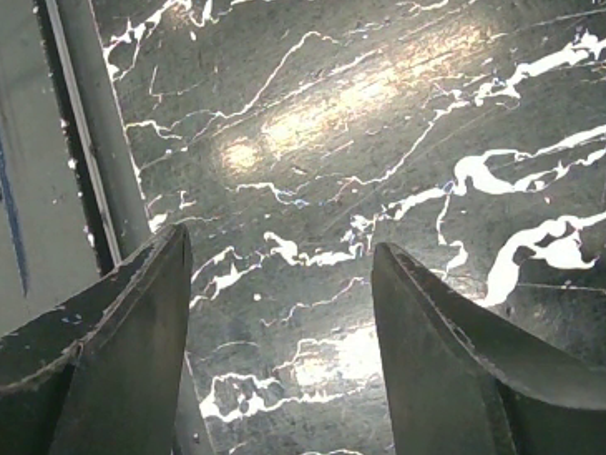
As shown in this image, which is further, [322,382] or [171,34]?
[171,34]

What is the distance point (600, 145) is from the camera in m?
0.27

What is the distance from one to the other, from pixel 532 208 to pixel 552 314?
4.5cm

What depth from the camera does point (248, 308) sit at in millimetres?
341

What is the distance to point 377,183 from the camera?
1.022ft

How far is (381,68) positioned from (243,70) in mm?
78

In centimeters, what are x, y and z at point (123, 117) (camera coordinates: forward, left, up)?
(38.3, 10.8, 6.6)

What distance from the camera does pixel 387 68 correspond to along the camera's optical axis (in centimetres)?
31.0

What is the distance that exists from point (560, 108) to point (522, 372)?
0.23 meters

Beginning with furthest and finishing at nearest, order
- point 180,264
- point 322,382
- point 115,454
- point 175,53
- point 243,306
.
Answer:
point 175,53 > point 243,306 > point 322,382 > point 180,264 > point 115,454

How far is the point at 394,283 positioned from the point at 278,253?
8.36 inches

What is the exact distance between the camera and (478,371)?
0.08 m

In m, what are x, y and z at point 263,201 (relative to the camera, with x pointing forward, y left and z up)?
(0.339, 0.021, 0.014)

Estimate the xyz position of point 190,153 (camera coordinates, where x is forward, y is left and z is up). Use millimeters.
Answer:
(360, 63, 41)

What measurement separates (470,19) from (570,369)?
24.5cm

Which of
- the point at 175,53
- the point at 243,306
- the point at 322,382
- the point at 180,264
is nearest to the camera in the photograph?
the point at 180,264

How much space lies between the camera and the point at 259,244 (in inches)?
13.35

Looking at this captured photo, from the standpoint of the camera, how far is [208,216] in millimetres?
353

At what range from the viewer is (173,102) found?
1.201ft

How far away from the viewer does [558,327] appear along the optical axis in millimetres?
276

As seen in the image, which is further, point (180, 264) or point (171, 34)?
point (171, 34)

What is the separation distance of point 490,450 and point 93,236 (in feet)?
1.16

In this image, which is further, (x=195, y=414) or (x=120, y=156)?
(x=120, y=156)
